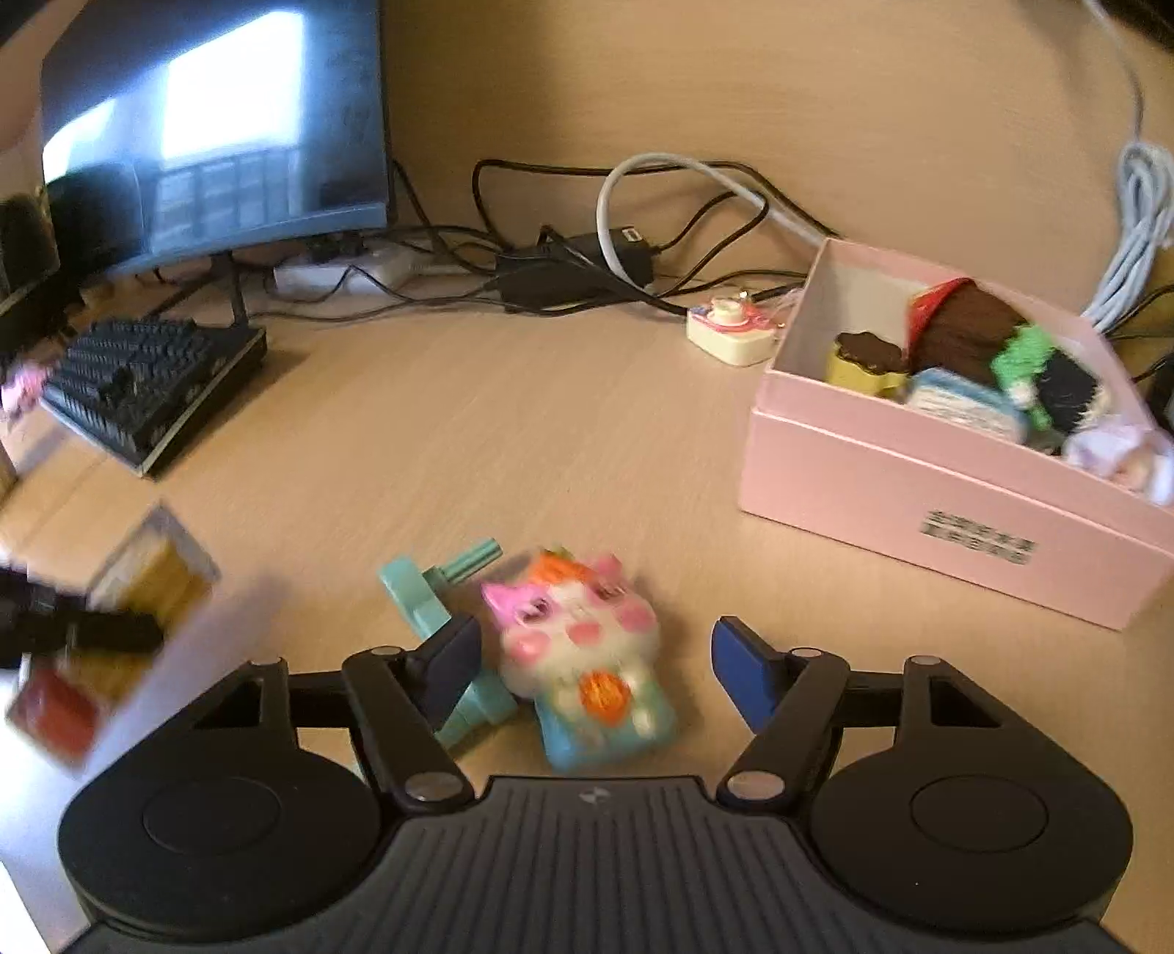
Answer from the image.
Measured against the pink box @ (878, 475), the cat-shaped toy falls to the left in the image.
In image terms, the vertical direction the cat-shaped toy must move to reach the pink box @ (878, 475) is up.
